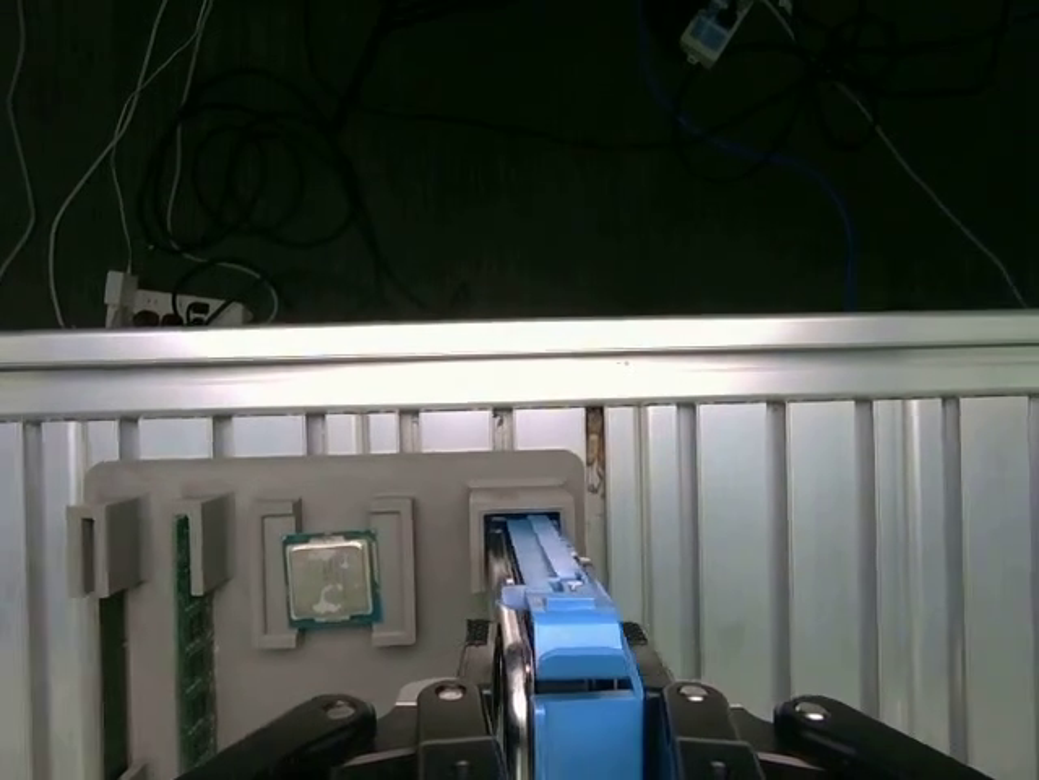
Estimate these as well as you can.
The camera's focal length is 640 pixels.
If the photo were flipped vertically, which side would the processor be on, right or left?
left
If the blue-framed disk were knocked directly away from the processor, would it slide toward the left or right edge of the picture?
right
